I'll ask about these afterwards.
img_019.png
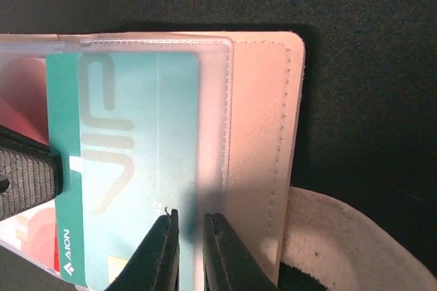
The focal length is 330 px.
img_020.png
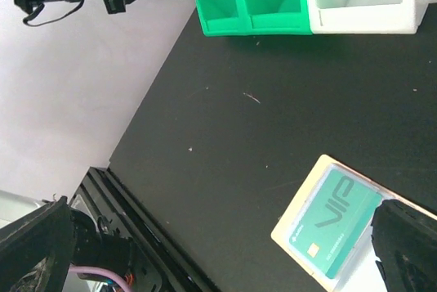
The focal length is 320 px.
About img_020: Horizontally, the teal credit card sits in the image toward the right.
